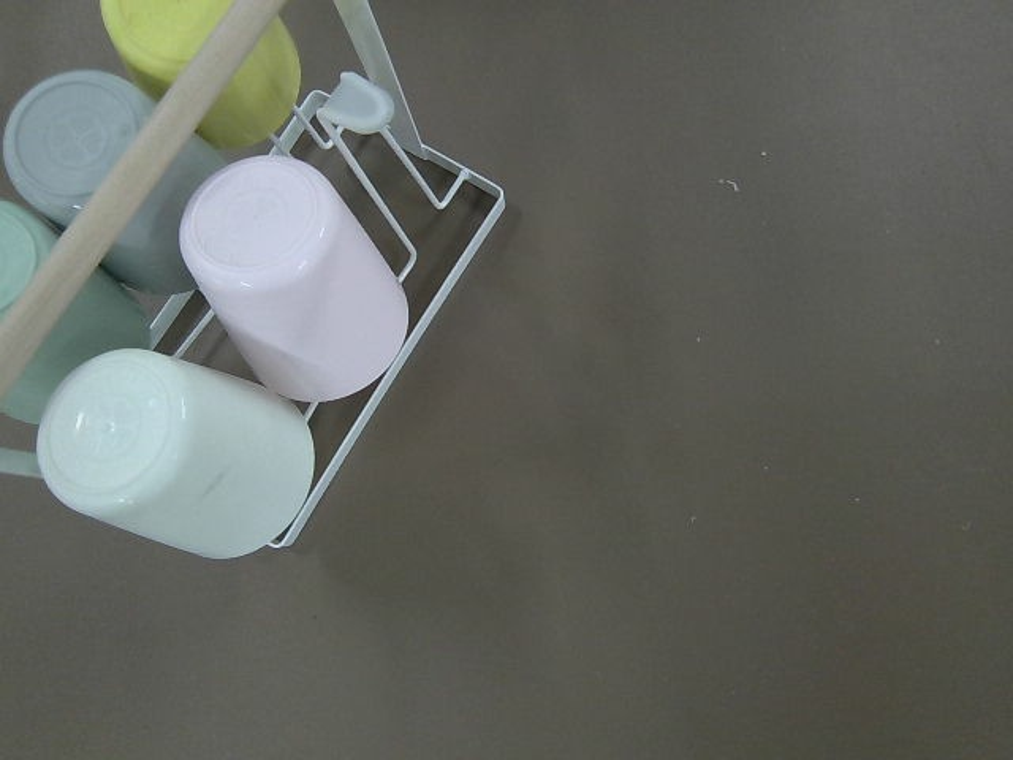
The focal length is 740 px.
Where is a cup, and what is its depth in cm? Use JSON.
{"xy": [170, 450], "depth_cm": 24.1}
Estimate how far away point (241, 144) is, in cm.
34.5
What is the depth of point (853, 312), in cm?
39.8
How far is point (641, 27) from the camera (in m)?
0.44
